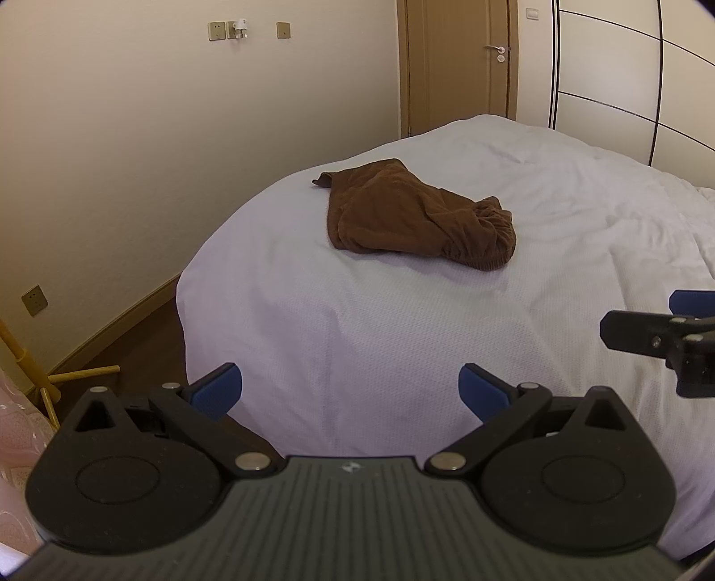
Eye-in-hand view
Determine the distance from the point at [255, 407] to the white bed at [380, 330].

about 22.2 centimeters

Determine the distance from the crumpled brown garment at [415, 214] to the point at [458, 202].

about 9.4 centimeters

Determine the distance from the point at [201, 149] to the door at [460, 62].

about 189.1 centimeters

